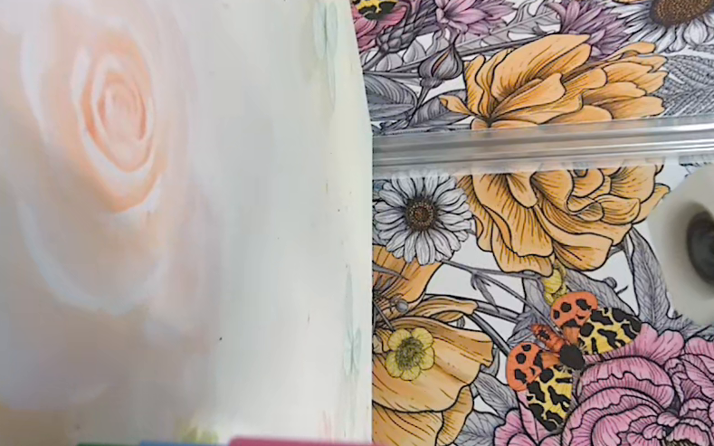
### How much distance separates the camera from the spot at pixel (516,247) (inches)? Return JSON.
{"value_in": 30.6}

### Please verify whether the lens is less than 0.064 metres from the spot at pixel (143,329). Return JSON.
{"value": false}

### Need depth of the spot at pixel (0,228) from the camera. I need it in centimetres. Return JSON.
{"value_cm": 7.6}

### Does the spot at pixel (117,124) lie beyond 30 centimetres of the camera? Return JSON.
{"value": false}

